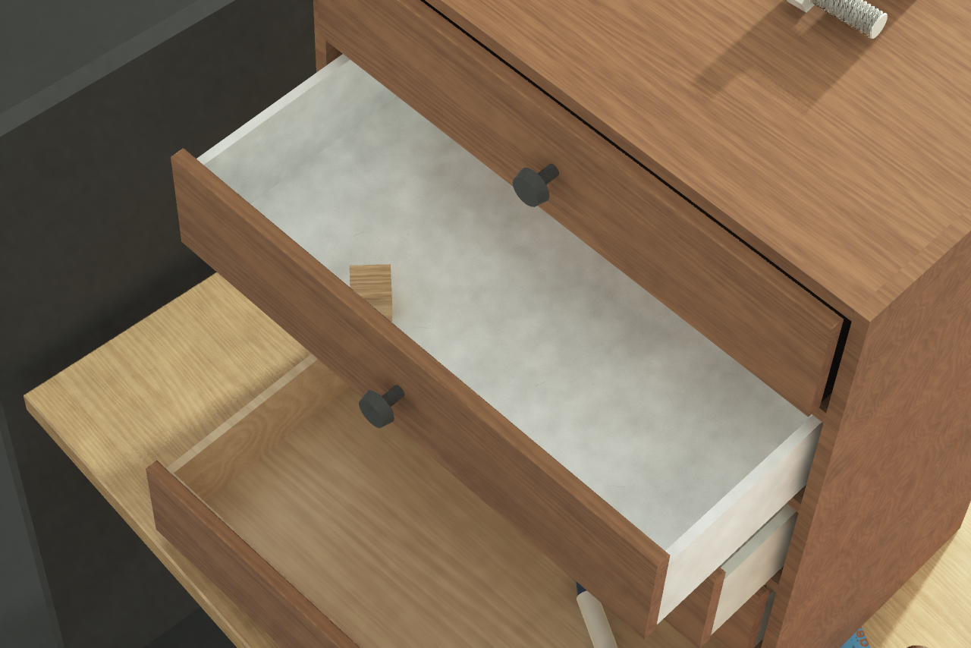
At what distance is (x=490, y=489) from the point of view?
157.8cm

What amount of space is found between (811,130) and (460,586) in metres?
0.621

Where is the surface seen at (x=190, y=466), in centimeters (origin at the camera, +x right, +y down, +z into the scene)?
(-24.9, 12.0, 193.3)

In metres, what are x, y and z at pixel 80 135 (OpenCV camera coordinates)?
(-0.341, -0.159, 1.932)

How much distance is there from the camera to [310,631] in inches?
72.31

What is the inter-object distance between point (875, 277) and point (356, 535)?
2.254 feet

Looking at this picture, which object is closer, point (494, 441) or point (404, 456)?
point (494, 441)

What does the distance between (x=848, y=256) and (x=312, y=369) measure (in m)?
0.674

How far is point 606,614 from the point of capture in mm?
1944

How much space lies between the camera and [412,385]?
157.0 centimetres

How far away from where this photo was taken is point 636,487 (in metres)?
1.608

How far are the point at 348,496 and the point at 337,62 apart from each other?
0.448 metres

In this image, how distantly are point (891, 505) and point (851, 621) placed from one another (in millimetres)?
188

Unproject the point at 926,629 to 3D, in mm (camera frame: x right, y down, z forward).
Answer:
(378, 262, 1965)

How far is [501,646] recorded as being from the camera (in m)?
1.924

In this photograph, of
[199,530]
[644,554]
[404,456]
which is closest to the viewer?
[644,554]

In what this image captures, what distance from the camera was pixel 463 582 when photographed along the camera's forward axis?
1958mm

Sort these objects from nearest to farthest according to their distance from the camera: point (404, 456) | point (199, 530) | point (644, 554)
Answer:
point (644, 554)
point (199, 530)
point (404, 456)

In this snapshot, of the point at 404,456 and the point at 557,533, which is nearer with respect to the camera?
the point at 557,533

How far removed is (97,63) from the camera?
191.0 centimetres

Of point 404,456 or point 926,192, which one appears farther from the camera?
point 404,456

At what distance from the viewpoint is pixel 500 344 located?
1675 millimetres

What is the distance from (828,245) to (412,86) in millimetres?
348
